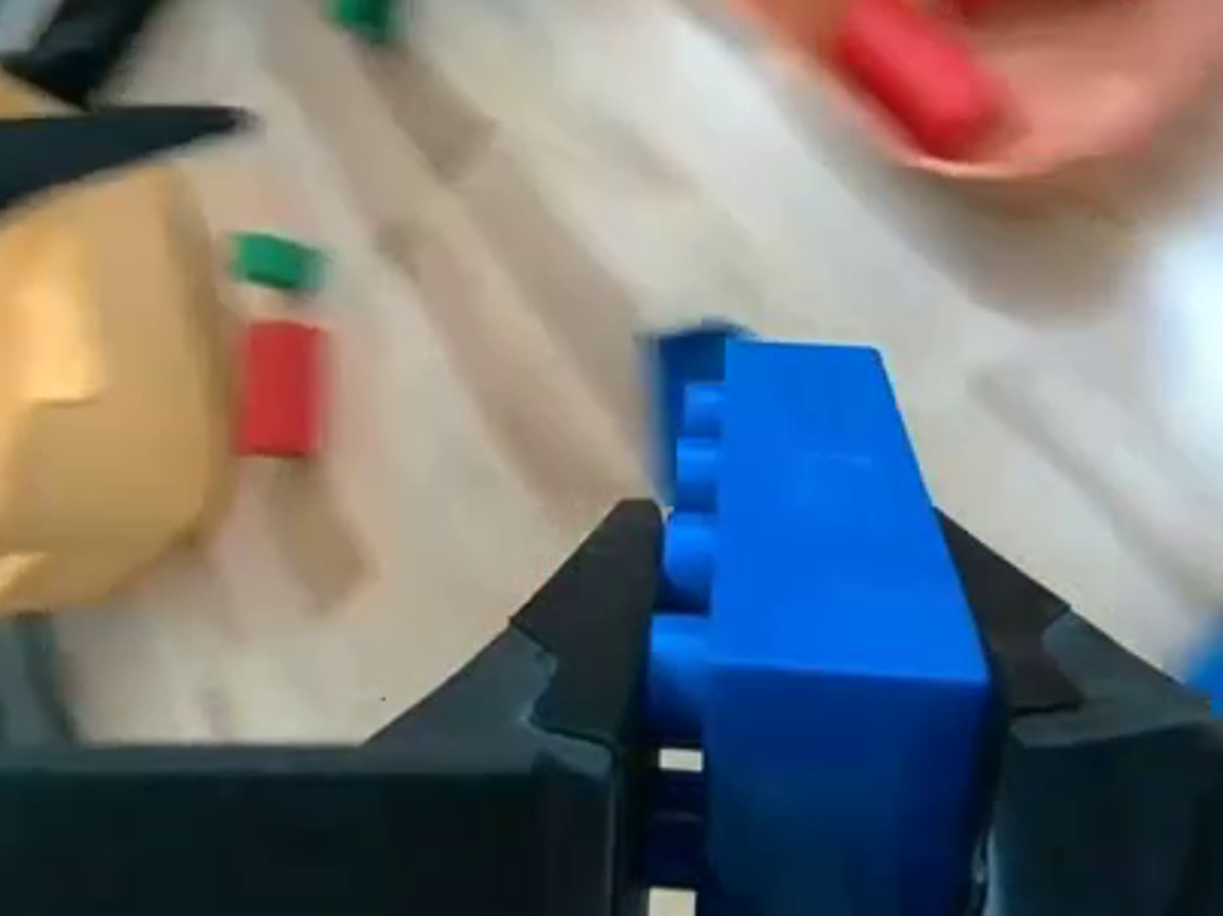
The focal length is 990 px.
1. For the longest reach from an image edge to the small green block at pixel column 274, row 262, should the arm enter from the left or right edge?
right
2. To put the small green block at pixel column 274, row 262 at the image centre by turning the camera, should the camera turn right or left?
left
